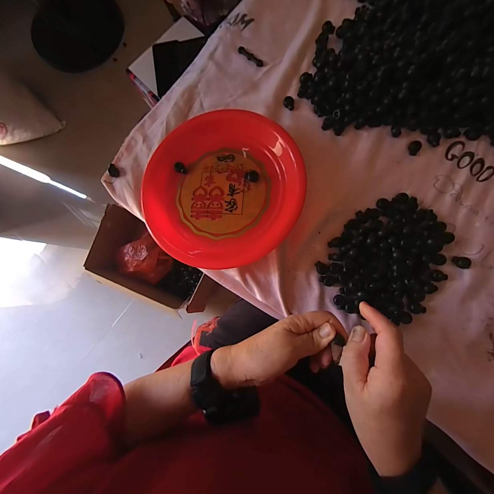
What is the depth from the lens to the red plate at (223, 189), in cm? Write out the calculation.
Opposite edges: (141, 188), (306, 188)
Real size across the line of sight ≈ 27.4 cm
Apparent size = 306 − 141 = 165 px
Focal length ≈ 240 px
Depth = focal length × real size / apparent size = 240 × 27.4 / 165 = 39.9 cm
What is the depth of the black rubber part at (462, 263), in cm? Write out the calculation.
Opposite edges: (451, 261), (471, 263)
Real size across the line of sight ≈ 3.2 cm
Apparent size = √((471 − 451)² + (263 − 261)²) = 20 px
Depth = focal length × real size / apparent size = 240 × 3.2 / 20 = 38.4 cm
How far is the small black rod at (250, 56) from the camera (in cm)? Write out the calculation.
Opposite edges: (238, 47), (263, 66)
Real size across the line of sight ≈ 5.7 cm
Apparent size = √((263 − 238)² + (66 − 47)²) = 31 px
Depth = focal length × real size / apparent size = 240 × 5.7 / 31 = 44.1 cm
